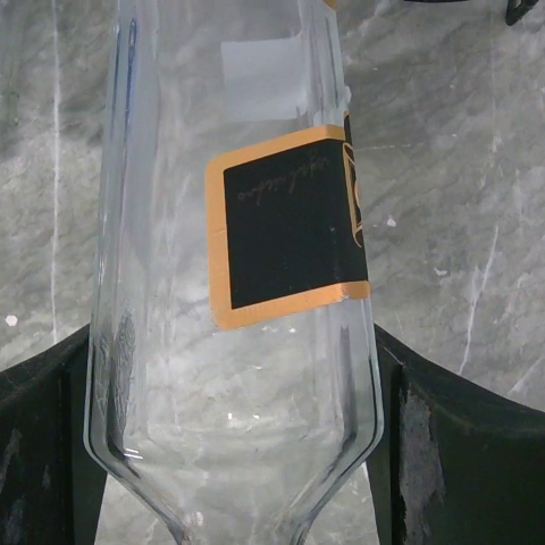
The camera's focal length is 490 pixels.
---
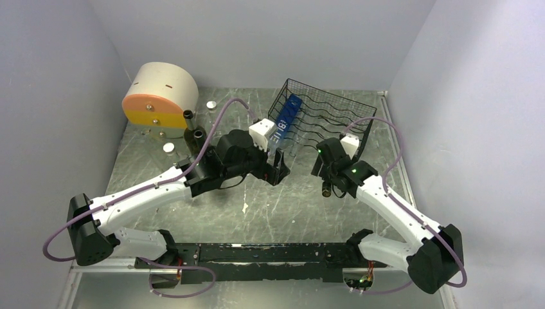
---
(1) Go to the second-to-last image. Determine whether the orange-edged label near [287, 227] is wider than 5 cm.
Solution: nope
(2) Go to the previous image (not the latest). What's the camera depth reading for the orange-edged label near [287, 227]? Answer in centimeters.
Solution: 10.8 cm
